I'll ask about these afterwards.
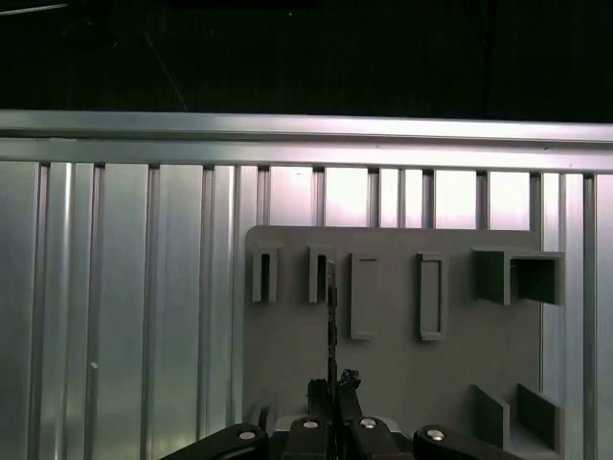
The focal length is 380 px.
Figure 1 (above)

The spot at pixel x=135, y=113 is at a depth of 268 millimeters.
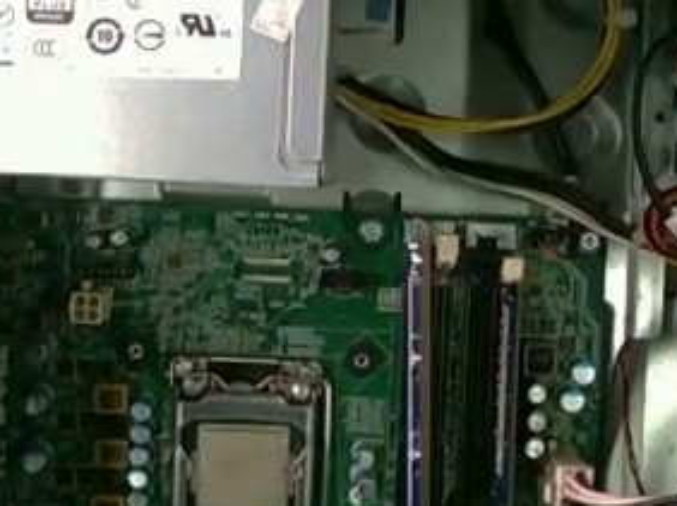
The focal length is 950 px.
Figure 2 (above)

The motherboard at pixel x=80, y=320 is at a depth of 315 millimeters.
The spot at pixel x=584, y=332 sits 320 millimeters from the camera.
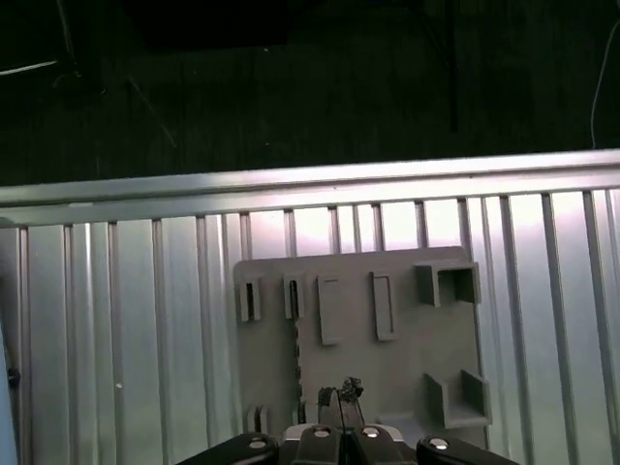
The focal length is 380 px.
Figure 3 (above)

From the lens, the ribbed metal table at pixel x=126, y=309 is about 337 millimeters away.
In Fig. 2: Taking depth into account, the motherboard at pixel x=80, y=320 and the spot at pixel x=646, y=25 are 214 millimeters apart.
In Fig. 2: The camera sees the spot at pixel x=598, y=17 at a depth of 322 millimeters.
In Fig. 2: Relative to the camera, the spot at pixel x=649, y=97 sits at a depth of 318 millimeters.
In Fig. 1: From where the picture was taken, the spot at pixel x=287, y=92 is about 1061 millimeters away.
